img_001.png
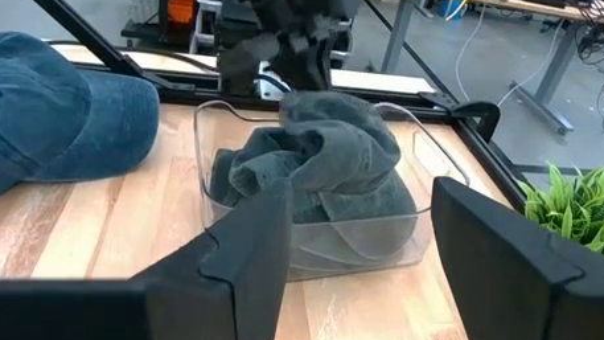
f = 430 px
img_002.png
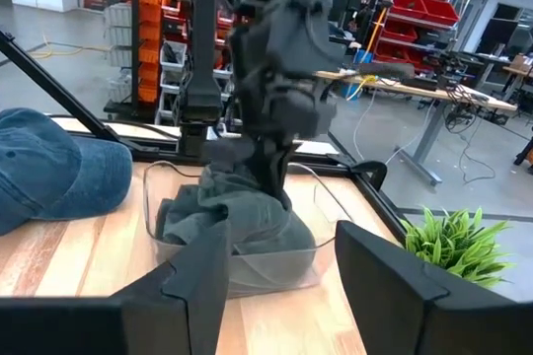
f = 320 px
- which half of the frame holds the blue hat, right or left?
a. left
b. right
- a
